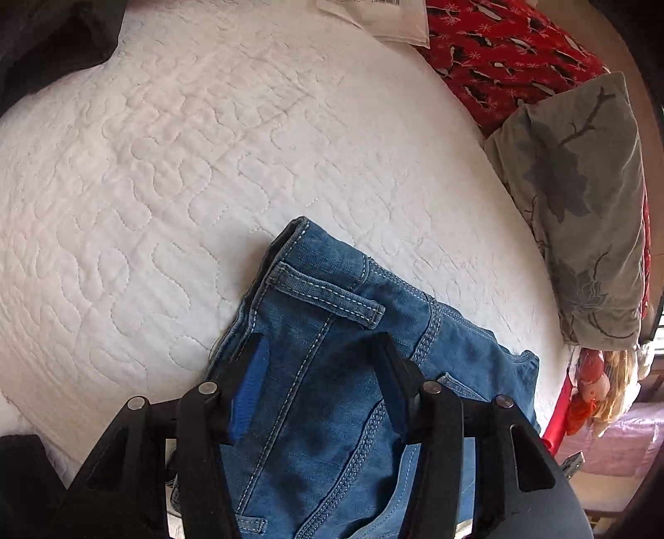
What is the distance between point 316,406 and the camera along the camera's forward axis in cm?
11.2

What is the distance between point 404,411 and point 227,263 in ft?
0.322

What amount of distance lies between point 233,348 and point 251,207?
0.229ft

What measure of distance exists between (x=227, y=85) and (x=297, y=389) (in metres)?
0.178

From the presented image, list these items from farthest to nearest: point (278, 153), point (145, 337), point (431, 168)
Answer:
point (431, 168)
point (278, 153)
point (145, 337)

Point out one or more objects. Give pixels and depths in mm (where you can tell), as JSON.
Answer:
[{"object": "red patterned blanket", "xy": [510, 54]}, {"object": "grey flowered pillow", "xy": [581, 207]}, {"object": "white quilted mattress", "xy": [186, 165], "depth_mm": 108}, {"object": "white plastic packet", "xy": [385, 16]}]

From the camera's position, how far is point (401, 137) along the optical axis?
0.170 m

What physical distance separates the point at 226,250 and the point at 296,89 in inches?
4.58

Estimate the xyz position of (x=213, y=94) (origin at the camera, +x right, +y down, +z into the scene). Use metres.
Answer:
(-0.065, -0.106, 0.113)

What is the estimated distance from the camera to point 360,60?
164 mm

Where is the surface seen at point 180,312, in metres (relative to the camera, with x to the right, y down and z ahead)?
(-0.066, 0.019, 0.103)

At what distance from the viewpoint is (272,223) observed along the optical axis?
0.126 meters

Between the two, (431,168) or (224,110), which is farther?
(431,168)

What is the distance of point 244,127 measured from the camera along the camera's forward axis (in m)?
0.121

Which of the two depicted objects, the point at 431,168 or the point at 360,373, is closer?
the point at 360,373

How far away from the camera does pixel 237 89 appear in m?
0.119

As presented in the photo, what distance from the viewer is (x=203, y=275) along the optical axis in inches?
4.32

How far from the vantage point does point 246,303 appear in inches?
4.50
